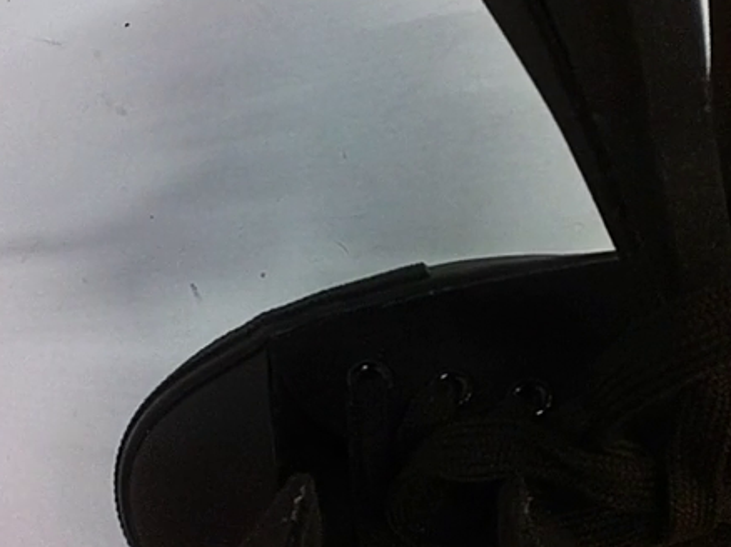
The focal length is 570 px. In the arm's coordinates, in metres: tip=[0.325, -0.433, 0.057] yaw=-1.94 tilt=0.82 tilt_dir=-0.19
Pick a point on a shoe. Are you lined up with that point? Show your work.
Shoe: pixel (491, 436)
Spot straight below the gripper: (421, 489)
Gap right in the image ~ 0.013 m
Gap up in the image ~ 0.010 m
Image right, in the arm's axes = (cos(yaw), sin(yaw)) = (cos(-1.94), sin(-1.94)) = (-0.361, -0.933)
Image up, in the arm's axes = (-sin(yaw), cos(yaw)) = (0.933, -0.361)
Move = gap right * image right + gap up * image up = 0.013 * (-0.361, -0.933) + 0.010 * (0.933, -0.361) = (0.005, -0.016) m
Goal = tip + move = (0.325, -0.433) + (0.005, -0.016) = (0.330, -0.449) m
Distance to move = sqrt(0.005**2 + (-0.016)**2) = 0.017 m
Lined up (within 0.02 m)? 0.017 < 0.02, so yes
